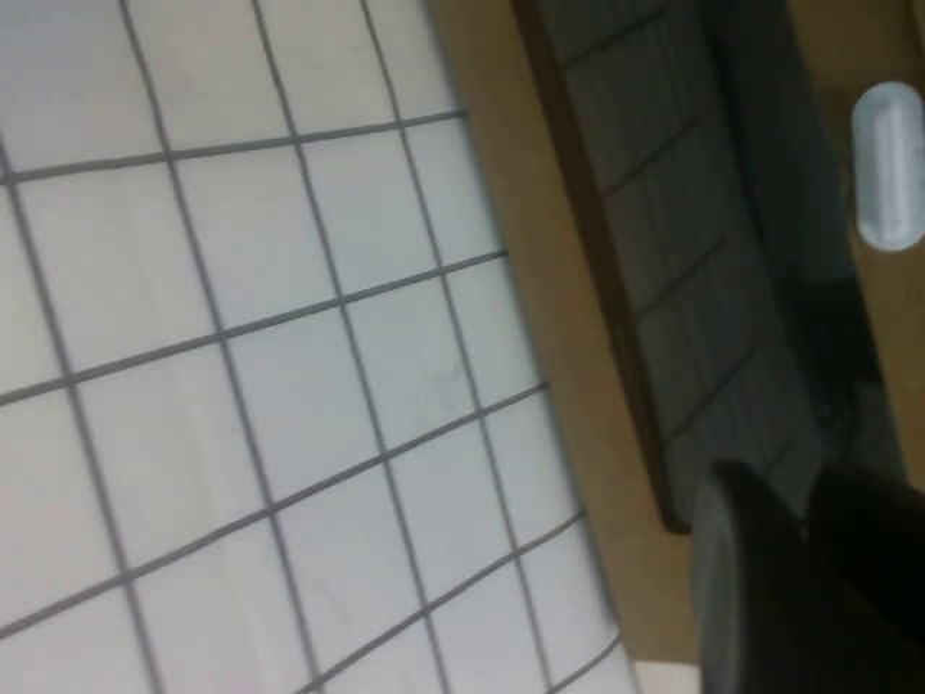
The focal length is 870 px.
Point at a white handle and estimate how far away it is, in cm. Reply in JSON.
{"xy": [886, 162], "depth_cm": 21.0}
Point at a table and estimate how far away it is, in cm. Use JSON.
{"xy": [217, 360], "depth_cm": 23.0}
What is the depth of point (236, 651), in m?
0.222
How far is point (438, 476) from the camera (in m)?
0.271
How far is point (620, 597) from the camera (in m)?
0.302
